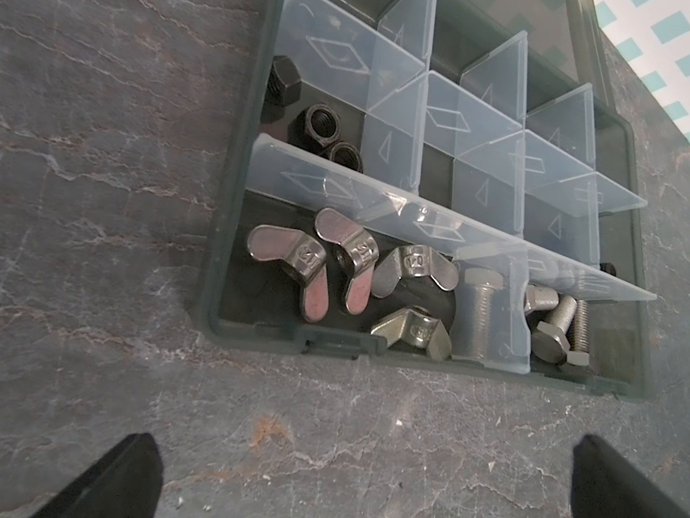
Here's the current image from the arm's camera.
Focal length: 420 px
1. How do I get my jaws over to the dark nut at pixel 317,125? Need all three directions. I need it in centimetres.
2.0 to the left, then 3.3 up, then 15.4 forward
